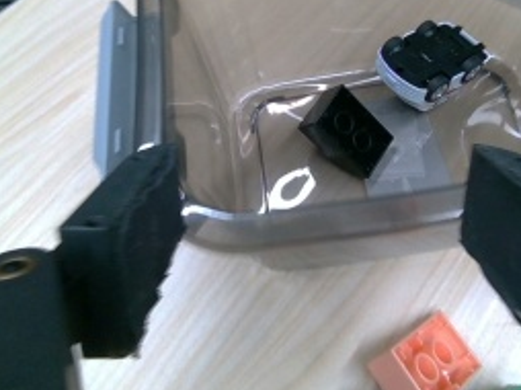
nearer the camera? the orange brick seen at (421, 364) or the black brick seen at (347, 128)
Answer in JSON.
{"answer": "orange brick"}
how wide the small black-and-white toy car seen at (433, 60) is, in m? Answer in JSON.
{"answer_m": 0.04}
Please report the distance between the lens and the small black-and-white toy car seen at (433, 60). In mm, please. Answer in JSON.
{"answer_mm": 258}
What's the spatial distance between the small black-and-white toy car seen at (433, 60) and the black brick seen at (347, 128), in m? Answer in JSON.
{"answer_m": 0.06}
